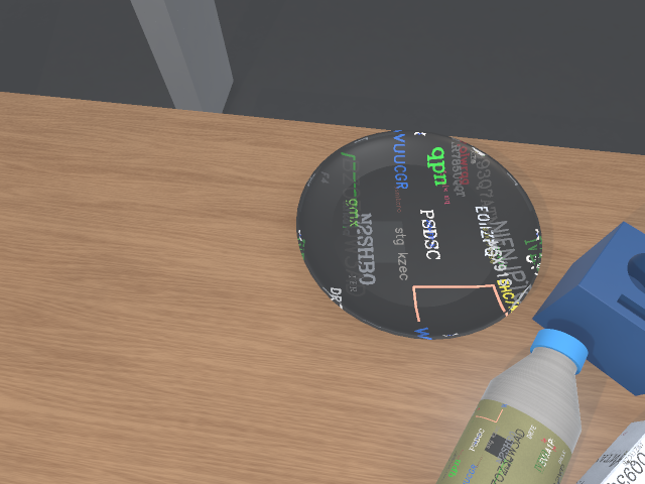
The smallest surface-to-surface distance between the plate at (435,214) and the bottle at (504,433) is 21 millimeters.
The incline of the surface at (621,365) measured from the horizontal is 90 deg.
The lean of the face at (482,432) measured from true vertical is 35 deg.
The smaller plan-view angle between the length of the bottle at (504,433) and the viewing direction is 38 deg.
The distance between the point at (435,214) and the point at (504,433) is 175 millimeters.
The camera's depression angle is 61 deg.
